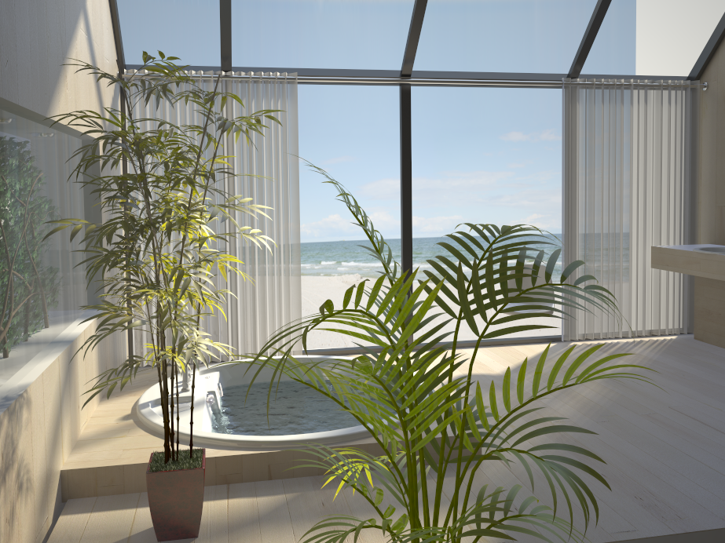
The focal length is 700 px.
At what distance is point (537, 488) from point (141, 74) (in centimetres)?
363

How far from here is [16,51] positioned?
91.0 inches

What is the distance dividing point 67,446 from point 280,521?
1022 millimetres

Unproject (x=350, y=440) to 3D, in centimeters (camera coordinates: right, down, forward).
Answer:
(-5, 76, 318)

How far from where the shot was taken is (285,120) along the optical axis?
16.2 feet

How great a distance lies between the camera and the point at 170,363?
5076mm

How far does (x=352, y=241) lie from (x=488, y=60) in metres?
5.07

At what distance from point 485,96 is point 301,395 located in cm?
1248

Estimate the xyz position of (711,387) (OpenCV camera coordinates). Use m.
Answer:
(2.16, 0.72, 4.37)

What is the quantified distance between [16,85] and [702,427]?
3533mm

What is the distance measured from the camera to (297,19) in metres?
14.9

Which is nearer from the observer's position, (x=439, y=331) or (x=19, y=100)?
(x=19, y=100)

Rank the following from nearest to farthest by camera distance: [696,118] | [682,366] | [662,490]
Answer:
[662,490], [682,366], [696,118]

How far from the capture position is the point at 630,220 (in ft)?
18.3

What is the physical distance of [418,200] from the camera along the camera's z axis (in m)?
15.7

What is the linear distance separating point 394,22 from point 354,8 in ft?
3.09

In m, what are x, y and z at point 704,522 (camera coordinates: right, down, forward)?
(1.27, 0.93, 2.65)

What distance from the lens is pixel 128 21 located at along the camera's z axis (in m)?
13.7

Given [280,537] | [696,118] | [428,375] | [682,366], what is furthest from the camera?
[696,118]

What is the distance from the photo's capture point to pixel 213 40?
14.5 meters

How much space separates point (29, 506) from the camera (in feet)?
7.99

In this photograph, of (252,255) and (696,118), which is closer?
(252,255)

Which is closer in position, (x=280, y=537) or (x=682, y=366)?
(x=280, y=537)
